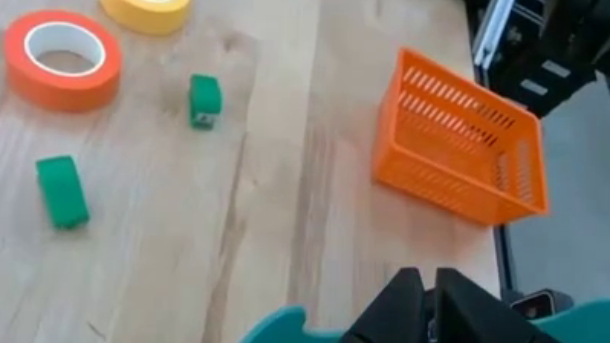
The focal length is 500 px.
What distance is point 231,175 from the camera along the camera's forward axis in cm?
35.7

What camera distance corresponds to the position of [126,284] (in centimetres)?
29.5

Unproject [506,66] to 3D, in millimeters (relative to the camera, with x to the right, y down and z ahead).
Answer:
(283, -148, 669)

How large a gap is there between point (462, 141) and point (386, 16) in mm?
164

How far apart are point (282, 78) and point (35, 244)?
0.218m

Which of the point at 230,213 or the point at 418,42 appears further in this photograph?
the point at 418,42

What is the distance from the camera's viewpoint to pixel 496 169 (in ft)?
1.519

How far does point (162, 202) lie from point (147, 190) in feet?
0.040

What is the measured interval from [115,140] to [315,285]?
0.160 metres

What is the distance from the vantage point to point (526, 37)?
2.106 feet

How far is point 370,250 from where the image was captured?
36.6cm

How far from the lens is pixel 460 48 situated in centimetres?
55.6

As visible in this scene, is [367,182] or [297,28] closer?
[367,182]

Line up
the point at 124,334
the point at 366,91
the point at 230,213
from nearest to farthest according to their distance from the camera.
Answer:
the point at 124,334, the point at 230,213, the point at 366,91

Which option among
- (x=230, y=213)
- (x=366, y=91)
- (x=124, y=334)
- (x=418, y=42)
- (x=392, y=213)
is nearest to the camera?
(x=124, y=334)

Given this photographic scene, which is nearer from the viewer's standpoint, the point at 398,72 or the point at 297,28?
the point at 398,72

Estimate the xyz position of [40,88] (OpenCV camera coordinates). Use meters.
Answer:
(-0.154, -0.049, 0.320)

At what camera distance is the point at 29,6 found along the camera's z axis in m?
0.370

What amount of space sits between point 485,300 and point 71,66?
33.2 cm

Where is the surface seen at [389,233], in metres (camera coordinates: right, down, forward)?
(0.066, 0.048, 0.381)

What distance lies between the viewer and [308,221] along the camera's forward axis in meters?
0.360

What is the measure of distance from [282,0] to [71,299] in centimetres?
31.6

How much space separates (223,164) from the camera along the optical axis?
360 mm
